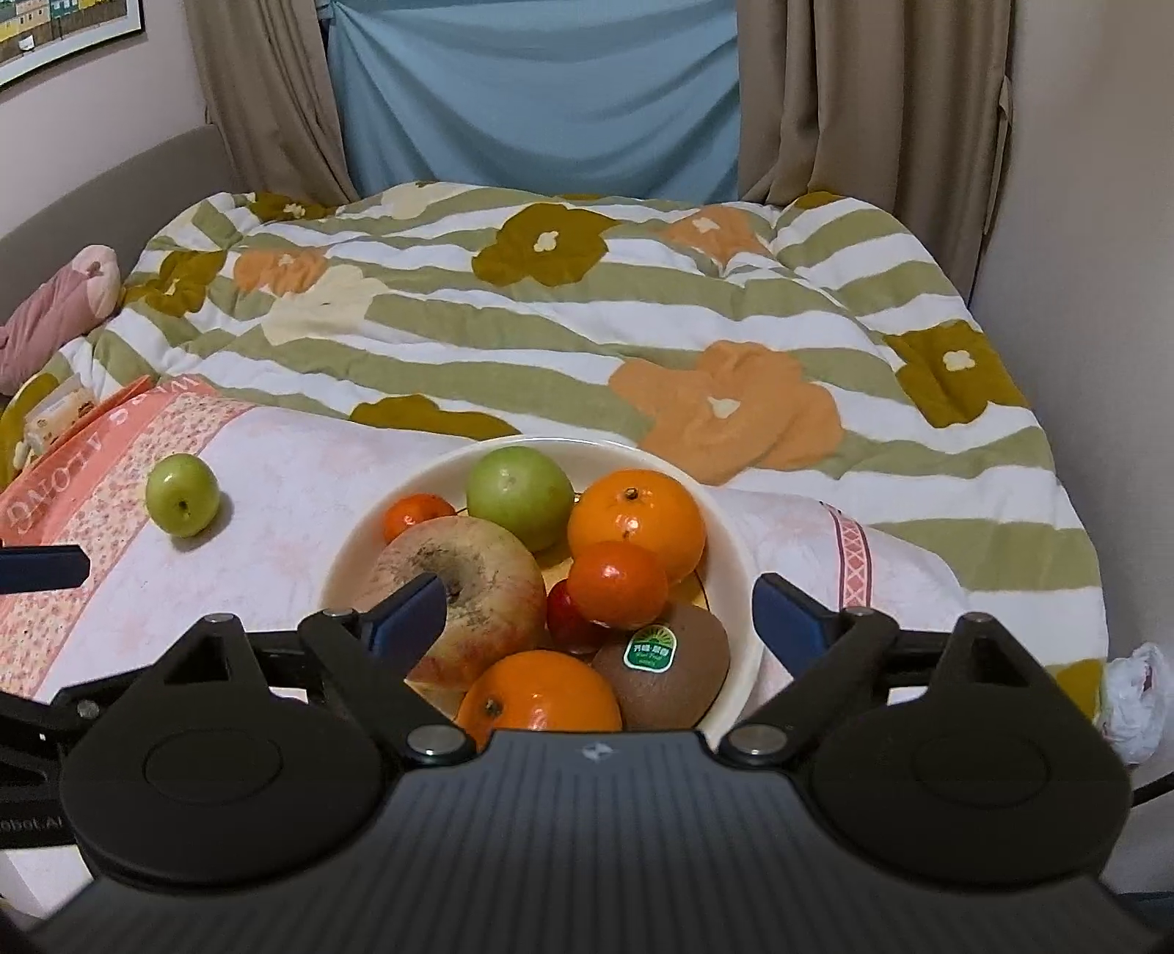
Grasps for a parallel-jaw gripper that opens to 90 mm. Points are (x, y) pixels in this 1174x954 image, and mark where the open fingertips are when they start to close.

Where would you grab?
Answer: [[142, 528], [236, 481]]

